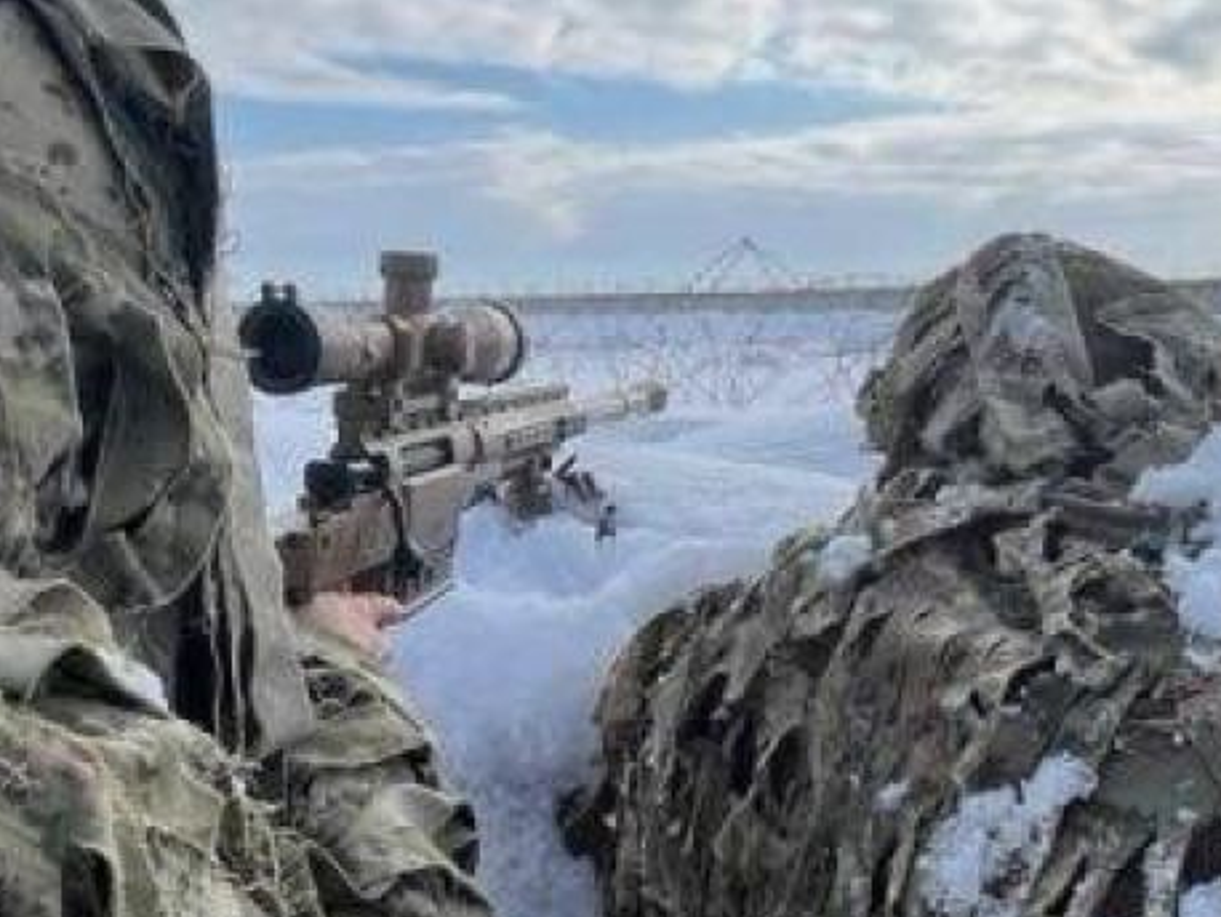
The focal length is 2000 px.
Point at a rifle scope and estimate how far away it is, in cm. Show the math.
Position in the image: (379, 342)
Edges: (246, 342), (526, 337)
Size in the image = sqrt((526 - 246)**2 + (342 - 337)**2) = 280 px
Actual size ~ 23.5 cm
Depth = focal length * actual size / size in the image = 2000 * 23.5 / 280 = 167.9 cm
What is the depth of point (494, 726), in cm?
128.2
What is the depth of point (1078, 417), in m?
1.082
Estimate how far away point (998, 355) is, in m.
1.108
